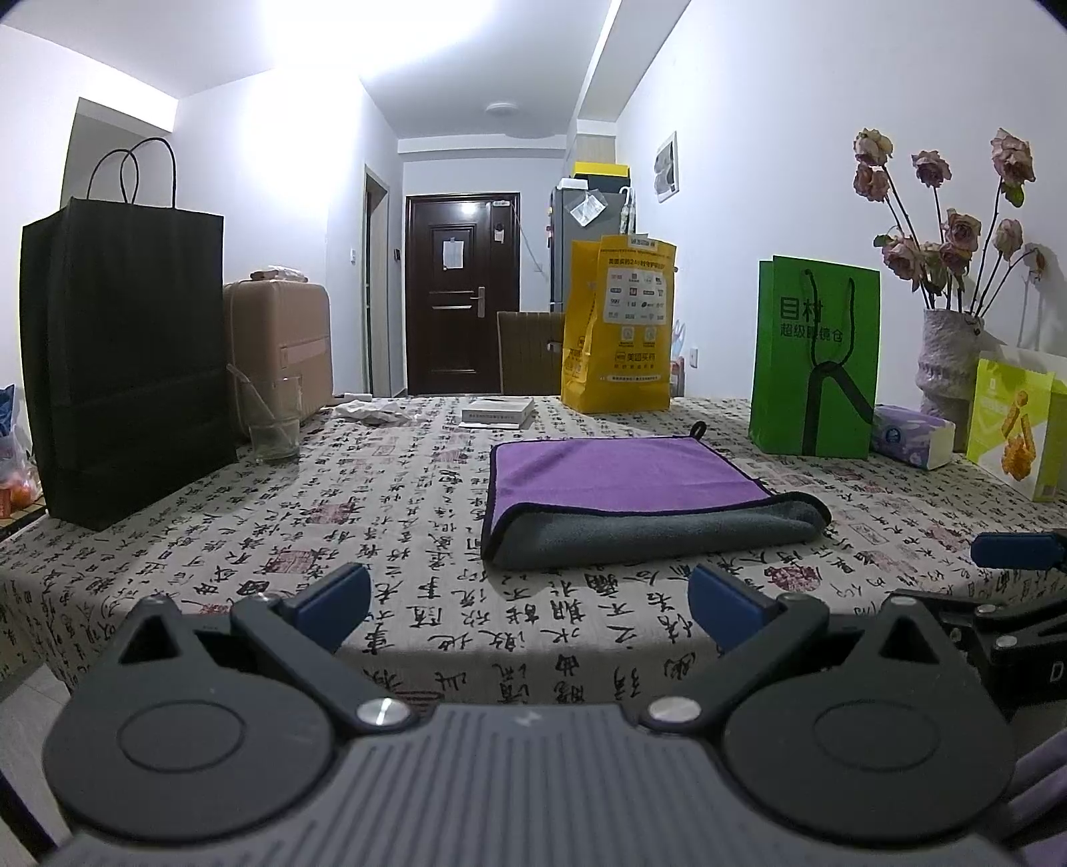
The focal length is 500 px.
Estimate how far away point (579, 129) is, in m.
3.58
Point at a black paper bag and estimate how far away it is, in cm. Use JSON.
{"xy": [127, 360], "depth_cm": 38.1}
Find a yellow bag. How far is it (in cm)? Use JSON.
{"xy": [617, 327], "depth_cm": 81.8}
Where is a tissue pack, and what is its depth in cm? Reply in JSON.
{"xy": [911, 437], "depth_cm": 56.7}
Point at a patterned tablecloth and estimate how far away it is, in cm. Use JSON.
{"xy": [414, 533], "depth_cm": 40.2}
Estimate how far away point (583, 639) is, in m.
0.27
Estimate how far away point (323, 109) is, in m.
2.53
